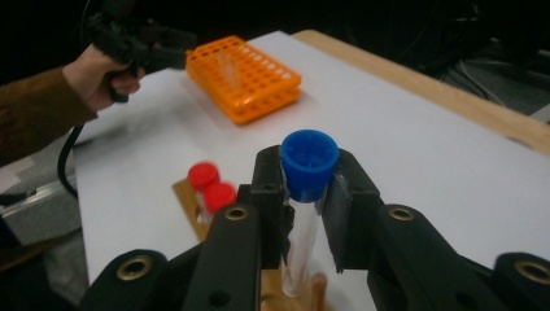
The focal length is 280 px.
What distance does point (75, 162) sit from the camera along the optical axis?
41.5 centimetres

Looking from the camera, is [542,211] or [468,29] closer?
[542,211]

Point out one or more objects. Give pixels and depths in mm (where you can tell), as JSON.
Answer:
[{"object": "blue-capped tube", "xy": [305, 195], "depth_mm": 83}, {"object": "wooden rack", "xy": [188, 195]}]

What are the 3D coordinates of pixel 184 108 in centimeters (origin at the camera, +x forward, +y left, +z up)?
(49.0, 15.5, 8.3)

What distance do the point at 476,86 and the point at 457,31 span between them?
32.5cm

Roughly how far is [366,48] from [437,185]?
1.512 metres

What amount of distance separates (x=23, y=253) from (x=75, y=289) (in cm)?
12.3

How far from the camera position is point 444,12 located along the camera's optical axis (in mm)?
1364

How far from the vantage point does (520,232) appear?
27.0cm

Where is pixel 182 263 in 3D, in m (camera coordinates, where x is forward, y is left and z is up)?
(0.062, 0.020, -0.024)

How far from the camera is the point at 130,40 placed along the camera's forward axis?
13.17 inches

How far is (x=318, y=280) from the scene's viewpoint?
0.600 ft

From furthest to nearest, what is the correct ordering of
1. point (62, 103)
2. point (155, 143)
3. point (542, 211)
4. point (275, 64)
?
1. point (275, 64)
2. point (155, 143)
3. point (62, 103)
4. point (542, 211)

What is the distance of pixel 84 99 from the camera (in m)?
0.375

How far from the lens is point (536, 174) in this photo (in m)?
0.316

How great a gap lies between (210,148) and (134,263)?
35.7 centimetres

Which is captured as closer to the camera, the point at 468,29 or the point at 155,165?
the point at 155,165

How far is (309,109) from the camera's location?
45.2 centimetres
